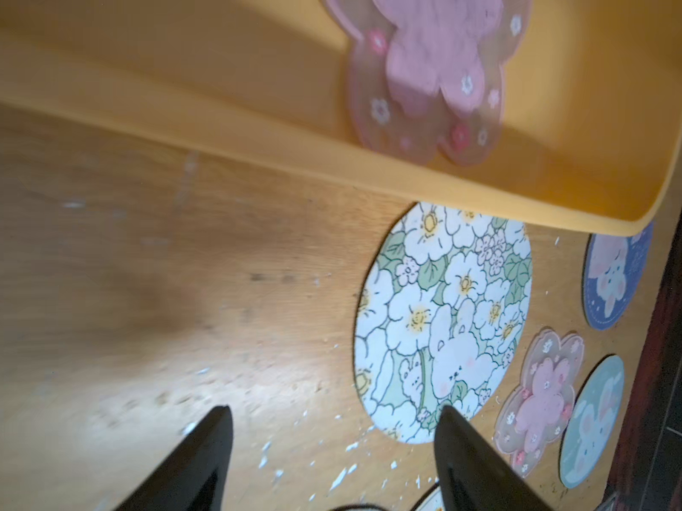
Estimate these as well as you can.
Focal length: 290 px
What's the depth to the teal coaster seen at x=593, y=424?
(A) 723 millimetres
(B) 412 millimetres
B
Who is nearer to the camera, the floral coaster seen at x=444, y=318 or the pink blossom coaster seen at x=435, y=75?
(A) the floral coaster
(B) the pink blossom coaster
B
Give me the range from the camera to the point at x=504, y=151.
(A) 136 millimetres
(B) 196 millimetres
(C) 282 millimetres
B
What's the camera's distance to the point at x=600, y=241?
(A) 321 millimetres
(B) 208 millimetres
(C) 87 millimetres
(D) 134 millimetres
A
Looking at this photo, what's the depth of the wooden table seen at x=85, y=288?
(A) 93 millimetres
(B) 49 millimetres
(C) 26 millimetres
A
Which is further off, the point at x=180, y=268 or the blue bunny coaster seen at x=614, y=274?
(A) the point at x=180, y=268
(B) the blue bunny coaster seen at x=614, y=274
B
